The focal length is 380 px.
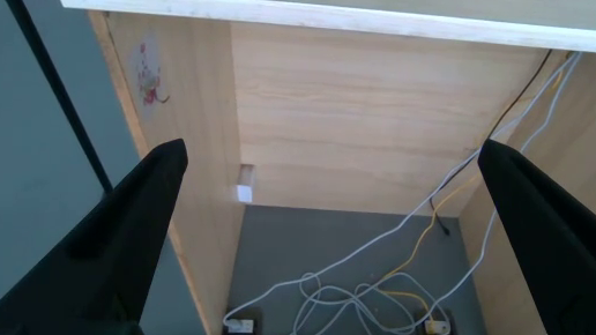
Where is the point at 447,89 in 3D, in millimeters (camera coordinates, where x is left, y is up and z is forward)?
(-385, 199, 976)

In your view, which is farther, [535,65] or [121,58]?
[535,65]

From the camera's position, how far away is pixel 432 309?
118.0 centimetres

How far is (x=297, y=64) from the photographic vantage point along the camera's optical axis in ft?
3.099

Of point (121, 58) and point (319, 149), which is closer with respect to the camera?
point (121, 58)

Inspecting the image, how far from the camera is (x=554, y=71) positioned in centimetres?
89.4

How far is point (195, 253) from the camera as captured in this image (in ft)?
2.351

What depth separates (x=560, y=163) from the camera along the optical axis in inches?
34.98

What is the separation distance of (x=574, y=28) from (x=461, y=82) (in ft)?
2.457

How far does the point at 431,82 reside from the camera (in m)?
0.963

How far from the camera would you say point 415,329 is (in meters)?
1.145

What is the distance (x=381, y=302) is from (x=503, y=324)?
1.121 ft

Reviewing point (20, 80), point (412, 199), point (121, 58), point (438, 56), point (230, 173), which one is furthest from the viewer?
point (20, 80)

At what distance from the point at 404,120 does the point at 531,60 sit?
33.0cm

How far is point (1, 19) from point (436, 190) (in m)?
1.937

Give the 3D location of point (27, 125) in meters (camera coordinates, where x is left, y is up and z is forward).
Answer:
(1.009, 0.158, 1.470)

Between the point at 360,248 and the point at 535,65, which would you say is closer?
the point at 535,65

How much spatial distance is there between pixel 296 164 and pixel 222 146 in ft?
1.218

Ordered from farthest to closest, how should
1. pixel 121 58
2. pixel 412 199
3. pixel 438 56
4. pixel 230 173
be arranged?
pixel 412 199 > pixel 230 173 > pixel 438 56 > pixel 121 58

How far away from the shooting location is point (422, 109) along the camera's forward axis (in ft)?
3.378

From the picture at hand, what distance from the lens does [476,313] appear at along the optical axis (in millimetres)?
1187

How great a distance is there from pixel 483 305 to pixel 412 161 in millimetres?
500

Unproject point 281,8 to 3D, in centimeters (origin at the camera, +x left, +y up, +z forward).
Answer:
(1.0, 10.5, 25.4)
